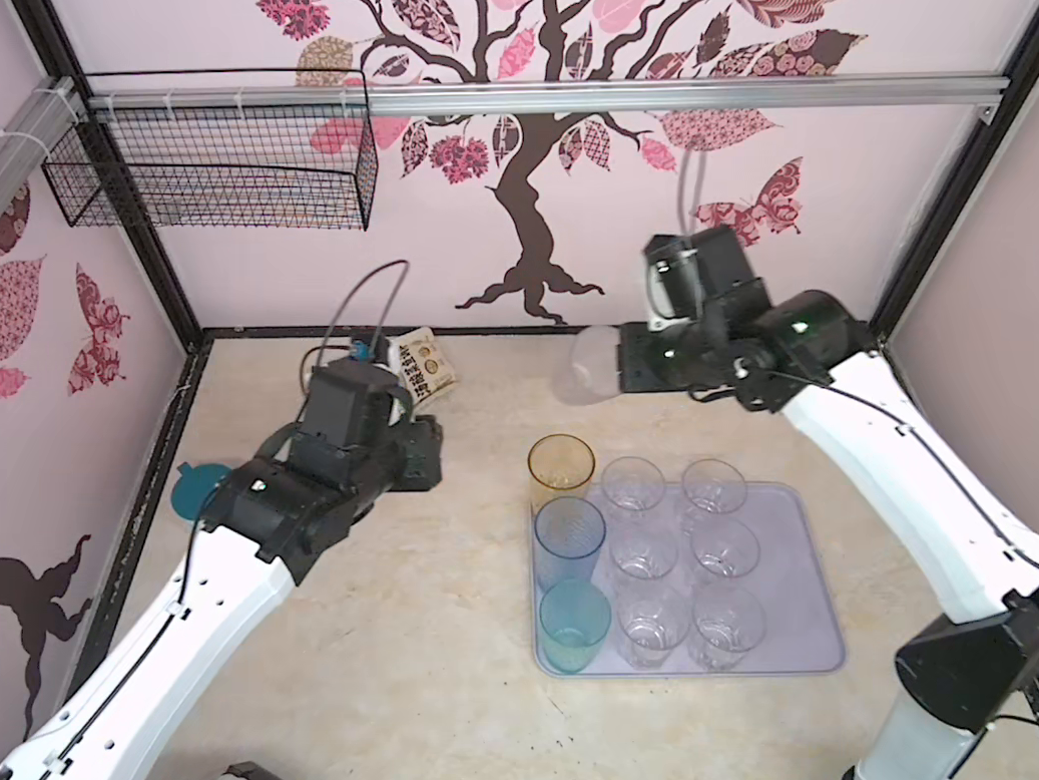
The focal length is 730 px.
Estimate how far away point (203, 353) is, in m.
1.225
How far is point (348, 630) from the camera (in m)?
0.910
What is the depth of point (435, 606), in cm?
93.1
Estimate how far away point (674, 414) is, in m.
1.130
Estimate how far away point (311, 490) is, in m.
0.507
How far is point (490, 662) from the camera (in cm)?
88.5
